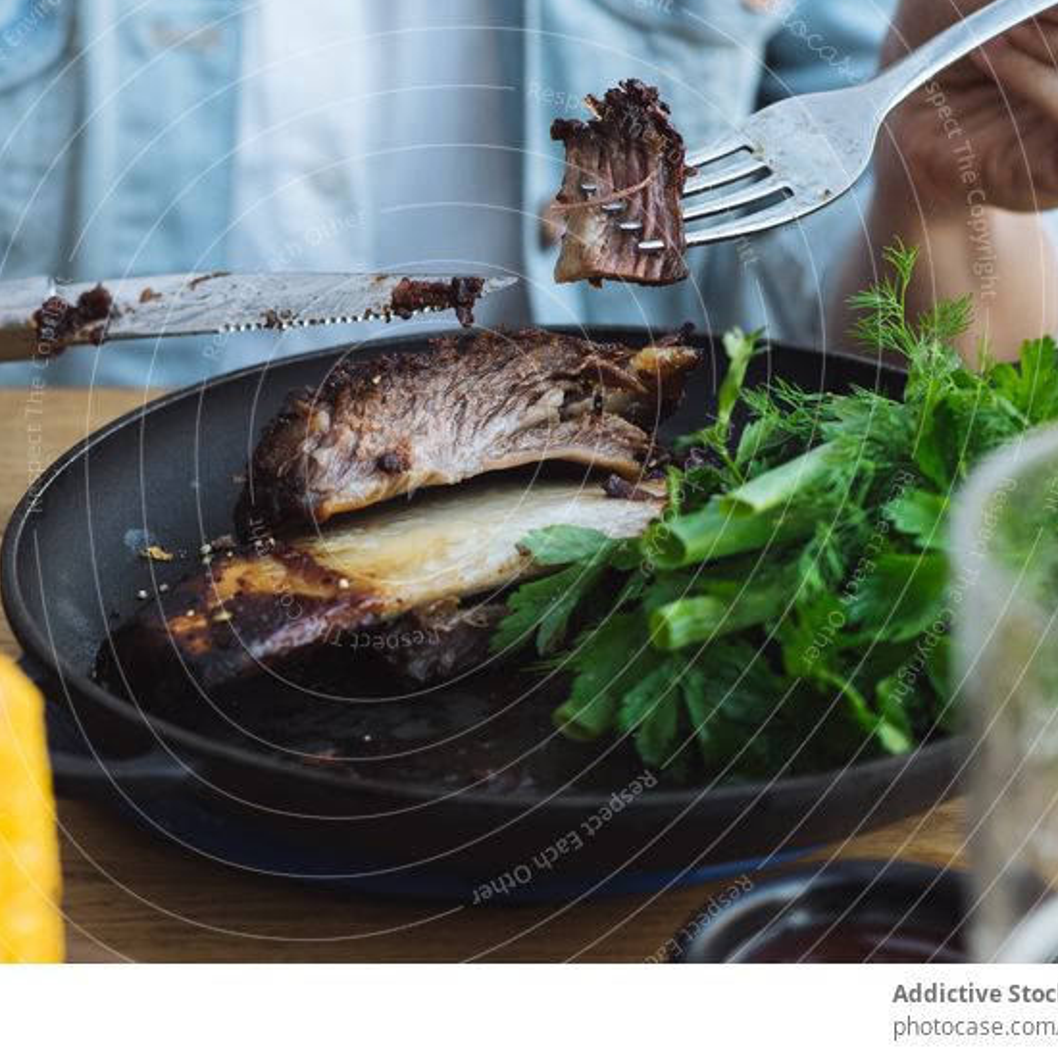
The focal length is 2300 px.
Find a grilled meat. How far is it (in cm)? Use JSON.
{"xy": [349, 583], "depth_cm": 53.4}
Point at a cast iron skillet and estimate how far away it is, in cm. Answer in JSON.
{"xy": [401, 755], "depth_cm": 50.3}
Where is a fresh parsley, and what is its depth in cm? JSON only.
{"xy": [818, 558], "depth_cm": 48.9}
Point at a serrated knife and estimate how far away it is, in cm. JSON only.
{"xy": [197, 308], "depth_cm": 57.1}
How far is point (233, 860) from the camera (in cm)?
47.9
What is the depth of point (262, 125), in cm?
77.5
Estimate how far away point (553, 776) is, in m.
0.49
